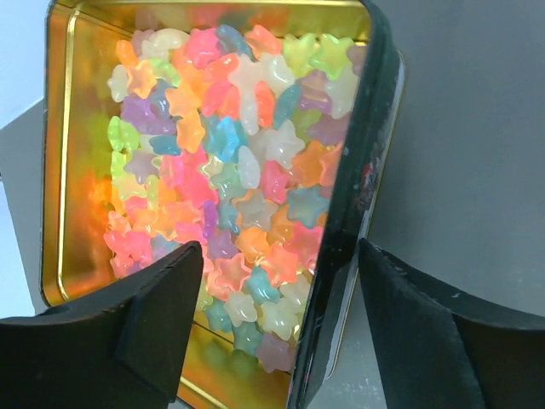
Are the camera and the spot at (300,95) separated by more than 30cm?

No

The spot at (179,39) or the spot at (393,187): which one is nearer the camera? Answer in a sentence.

Between the spot at (393,187) and the spot at (179,39), the nearer to the camera turns out to be the spot at (393,187).

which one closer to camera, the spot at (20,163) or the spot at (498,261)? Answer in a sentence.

For the spot at (20,163) versus the spot at (498,261), closer to the camera is the spot at (498,261).

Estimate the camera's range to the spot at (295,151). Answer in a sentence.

In camera coordinates, the spot at (295,151) has a depth of 15.1cm.

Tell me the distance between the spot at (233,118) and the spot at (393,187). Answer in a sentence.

Measured in 3D, the distance from the spot at (233,118) to the spot at (393,187) is 8.3cm.

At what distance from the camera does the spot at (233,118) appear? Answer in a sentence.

The spot at (233,118) has a depth from the camera of 16.4cm.

